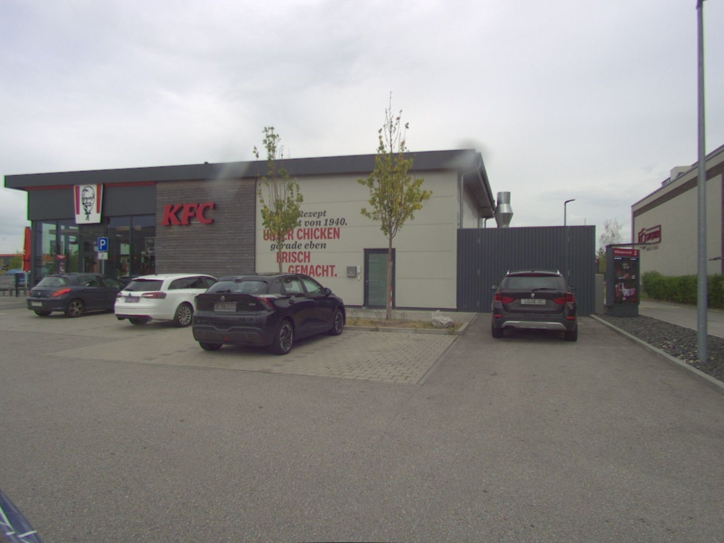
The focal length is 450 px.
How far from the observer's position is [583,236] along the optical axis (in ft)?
50.7

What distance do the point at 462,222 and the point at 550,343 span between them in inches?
310

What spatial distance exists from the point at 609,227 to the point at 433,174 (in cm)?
6060

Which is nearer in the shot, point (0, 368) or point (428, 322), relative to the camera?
point (0, 368)

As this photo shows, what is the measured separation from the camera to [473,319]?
577 inches

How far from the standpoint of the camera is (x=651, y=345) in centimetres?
877

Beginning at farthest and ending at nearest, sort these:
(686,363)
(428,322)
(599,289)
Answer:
1. (599,289)
2. (428,322)
3. (686,363)

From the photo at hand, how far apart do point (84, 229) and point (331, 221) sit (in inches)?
540

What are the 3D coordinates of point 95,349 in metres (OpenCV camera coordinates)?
(-5.41, 1.54, 9.02)

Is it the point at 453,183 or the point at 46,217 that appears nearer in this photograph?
the point at 453,183

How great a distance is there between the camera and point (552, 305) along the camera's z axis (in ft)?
30.4

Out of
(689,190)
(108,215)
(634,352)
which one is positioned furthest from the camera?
(689,190)

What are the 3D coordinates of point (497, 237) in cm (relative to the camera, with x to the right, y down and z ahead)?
(487, -118, 1632)

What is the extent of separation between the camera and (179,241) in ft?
67.5

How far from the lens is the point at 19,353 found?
28.3ft

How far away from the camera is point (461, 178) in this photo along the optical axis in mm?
18310

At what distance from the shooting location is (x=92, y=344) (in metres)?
9.74

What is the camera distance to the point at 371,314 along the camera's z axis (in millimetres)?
16164

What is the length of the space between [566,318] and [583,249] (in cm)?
726

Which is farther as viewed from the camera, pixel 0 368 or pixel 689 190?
pixel 689 190

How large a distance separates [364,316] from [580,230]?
25.7 feet

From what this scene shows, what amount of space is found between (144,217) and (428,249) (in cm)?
1383

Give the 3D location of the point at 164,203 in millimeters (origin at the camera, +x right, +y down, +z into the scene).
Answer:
(-9268, -3086, 20924)
